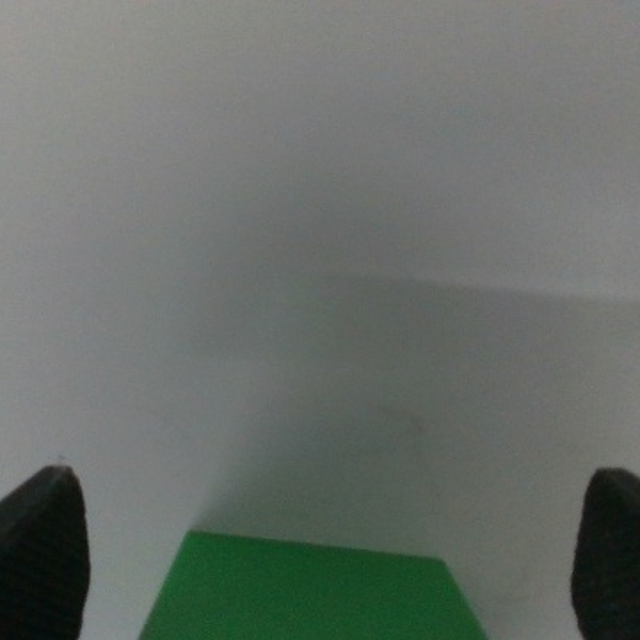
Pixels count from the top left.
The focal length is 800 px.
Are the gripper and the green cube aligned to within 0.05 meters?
yes
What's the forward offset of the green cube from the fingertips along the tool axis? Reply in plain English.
Roughly 0.018 meters.
